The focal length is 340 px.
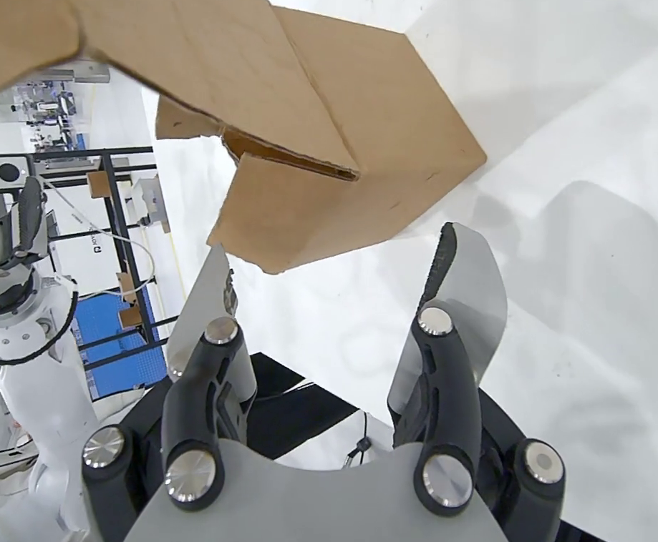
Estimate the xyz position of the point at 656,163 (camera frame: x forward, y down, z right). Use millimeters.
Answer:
(102, -34, 107)

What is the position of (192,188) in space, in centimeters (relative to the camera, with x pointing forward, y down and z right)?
(49.0, -11.9, -20.2)

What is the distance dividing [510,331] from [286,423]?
2.786 feet

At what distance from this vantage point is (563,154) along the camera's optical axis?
0.12 metres

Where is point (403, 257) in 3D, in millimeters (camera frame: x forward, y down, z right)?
(205, -8, 41)

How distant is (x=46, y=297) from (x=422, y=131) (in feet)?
1.38

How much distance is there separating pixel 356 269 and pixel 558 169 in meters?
0.14

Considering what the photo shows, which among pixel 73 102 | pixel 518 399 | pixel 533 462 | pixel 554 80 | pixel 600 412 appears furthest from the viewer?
pixel 73 102

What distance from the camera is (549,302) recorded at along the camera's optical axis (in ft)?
0.47

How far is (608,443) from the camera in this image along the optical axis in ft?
0.46

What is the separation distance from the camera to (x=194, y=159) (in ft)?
1.50

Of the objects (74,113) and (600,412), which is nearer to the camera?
(600,412)

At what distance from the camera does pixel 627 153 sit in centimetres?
10.7

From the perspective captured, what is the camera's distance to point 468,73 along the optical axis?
0.468ft

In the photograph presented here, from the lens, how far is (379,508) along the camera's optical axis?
0.190 ft

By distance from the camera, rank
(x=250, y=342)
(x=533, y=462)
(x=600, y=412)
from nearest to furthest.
(x=533, y=462) < (x=600, y=412) < (x=250, y=342)

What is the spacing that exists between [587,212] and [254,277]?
32.7 cm

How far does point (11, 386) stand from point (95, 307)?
12.267 feet

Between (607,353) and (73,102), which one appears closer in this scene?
(607,353)

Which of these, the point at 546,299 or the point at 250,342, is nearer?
the point at 546,299

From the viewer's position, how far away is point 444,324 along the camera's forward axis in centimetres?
8.2

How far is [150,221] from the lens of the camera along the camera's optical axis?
136.7cm
